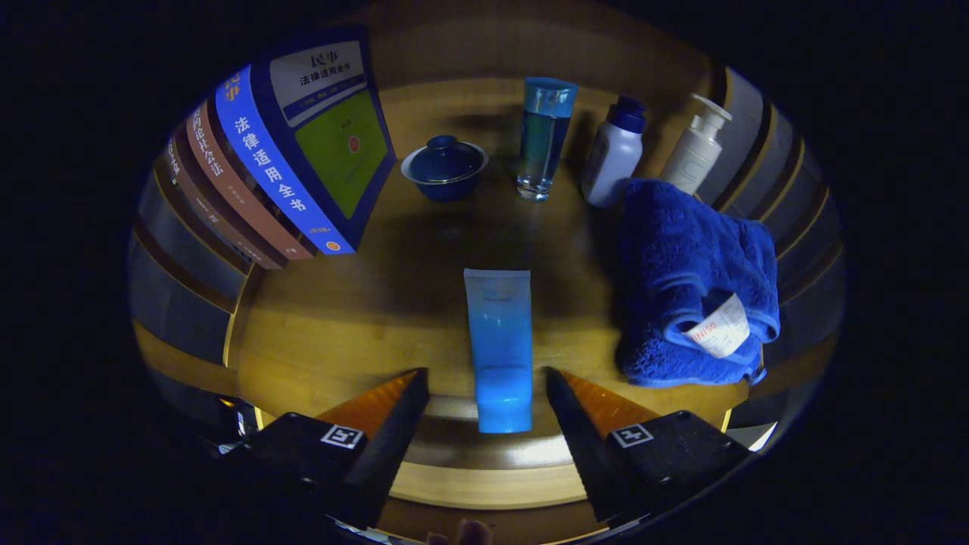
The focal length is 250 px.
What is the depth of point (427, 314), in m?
0.17
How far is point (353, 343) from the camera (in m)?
0.16
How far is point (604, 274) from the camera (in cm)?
18.9
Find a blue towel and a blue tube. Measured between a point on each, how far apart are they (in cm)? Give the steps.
Blue towel: at (698, 258), depth ≈ 10.5 cm
Blue tube: at (500, 288), depth ≈ 16.3 cm
Offset in the image plane ≈ 11.5 cm
Depth offset = 16.3 - 10.5 = 5.8 cm
Straight-line distance = sqrt(offset in the image plane^2 + depth offset^2) = sqrt(11.5^2 + 5.8^2) = 12.9 cm
